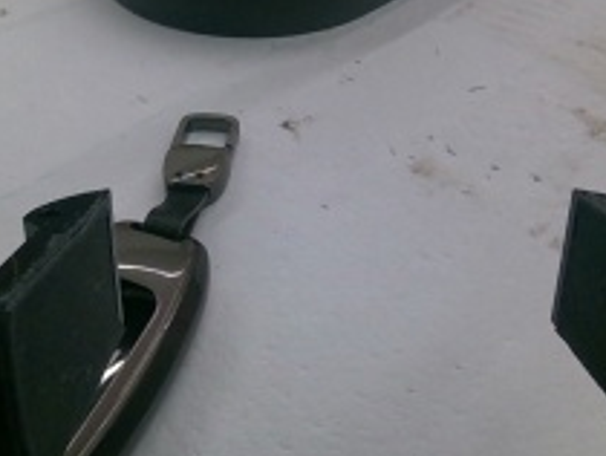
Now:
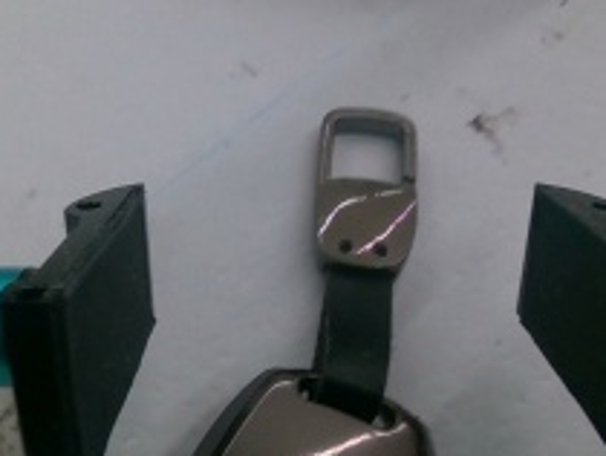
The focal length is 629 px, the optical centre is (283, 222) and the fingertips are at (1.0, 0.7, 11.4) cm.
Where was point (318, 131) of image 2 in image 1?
[178, 126]
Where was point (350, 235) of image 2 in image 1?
[183, 169]
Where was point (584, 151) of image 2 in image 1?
[353, 138]
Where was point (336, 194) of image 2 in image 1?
[179, 151]
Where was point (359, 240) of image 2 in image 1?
[187, 172]
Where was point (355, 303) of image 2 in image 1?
[179, 200]
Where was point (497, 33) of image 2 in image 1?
[310, 78]
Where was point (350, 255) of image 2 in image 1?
[181, 179]
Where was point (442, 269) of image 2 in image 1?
[247, 196]
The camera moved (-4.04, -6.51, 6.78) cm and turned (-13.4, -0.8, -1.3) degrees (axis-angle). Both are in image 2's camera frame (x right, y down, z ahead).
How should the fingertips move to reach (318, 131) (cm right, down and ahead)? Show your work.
Same point in image 1: (178, 126)
Lens distortion: small
With the camera's turn undone = (178, 126) rotated by (13.4, 0.8, 1.3) degrees = (184, -35)
Disparity in y = -35 − 131 = -166 px
Pixels from centre = -35 − 222 = -257 px
Depth = (focal length × move down − pixels from centre × move ahead) ÷ disparity = (629 × (-6.51) − (-257) × 6.78) ÷ (-166) = (-4094.79 − (-1742.46)) ÷ (-166) = -2352.33 ÷ (-166) = 14.2 cm
Right of the camera = (x − centre x) × depth ÷ focal length = (318 − 283) × 14.2 ÷ 629 = 0.8 cm
Down from the camera = (y − centre y) × depth ÷ focal length = (131 − 222) × 14.2 ÷ 629 = -2.1 cm
Offset = (right, down, depth) − fingertips = (0.8, -2.1, 14.2) − (1.0, 0.7, 11.4) = (-0.2, -2.8, 2.8) cm
Between the fingers? no
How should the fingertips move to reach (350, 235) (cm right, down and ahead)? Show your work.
Same point in image 1: (183, 169)
Lens distortion: small
With the camera's turn undone = (183, 169) rotated by (13.4, 0.8, 1.3) degrees = (190, 13)
Disparity in y = 13 − 235 = -222 px
Pixels from centre = 13 − 222 = -209 px
Depth = (focal length × move down − pixels from centre × move ahead) ÷ disparity = (629 × (-6.51) − (-209) × 6.78) ÷ (-222) = (-4094.79 − (-1417.02)) ÷ (-222) = -2677.77 ÷ (-222) = 12.1 cm
Right of the camera = (x − centre x) × depth ÷ focal length = (350 − 283) × 12.1 ÷ 629 = 1.3 cm
Down from the camera = (y − centre y) × depth ÷ focal length = (235 − 222) × 12.1 ÷ 629 = 0.3 cm
Offset = (right, down, depth) − fingertips = (1.3, 0.3, 12.1) − (1.0, 0.7, 11.4) = (0.3, -0.4, 0.7) cm
Between the fingers? maybe
